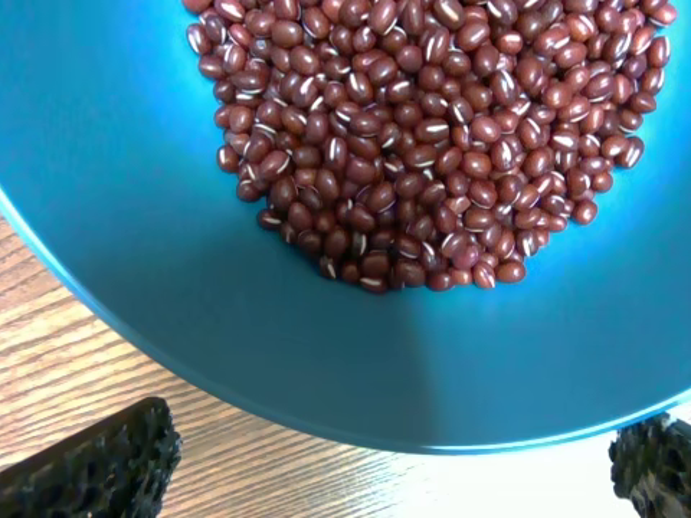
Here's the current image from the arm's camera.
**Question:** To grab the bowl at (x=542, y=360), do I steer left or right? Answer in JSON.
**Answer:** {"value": "right"}

